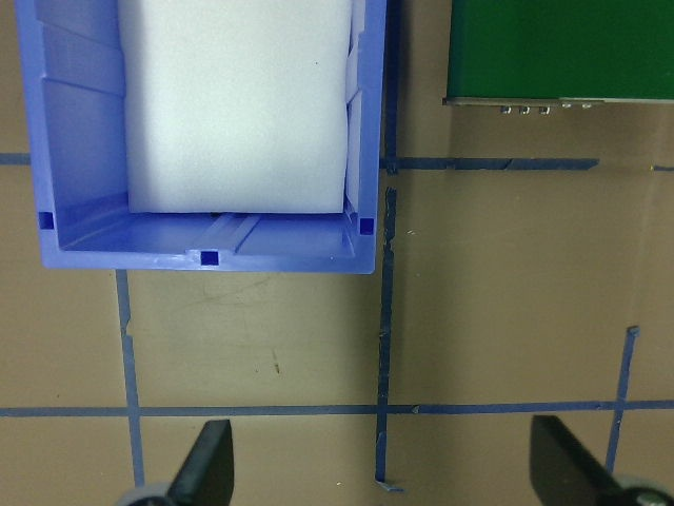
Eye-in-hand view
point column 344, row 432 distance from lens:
0.483 m
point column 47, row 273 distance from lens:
0.437 m
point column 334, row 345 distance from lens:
0.461 m
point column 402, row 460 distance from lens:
0.492 m
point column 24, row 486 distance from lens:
0.488 m
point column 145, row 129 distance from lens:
0.376 m
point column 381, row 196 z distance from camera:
0.430 m
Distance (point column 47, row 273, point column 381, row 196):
0.307 m
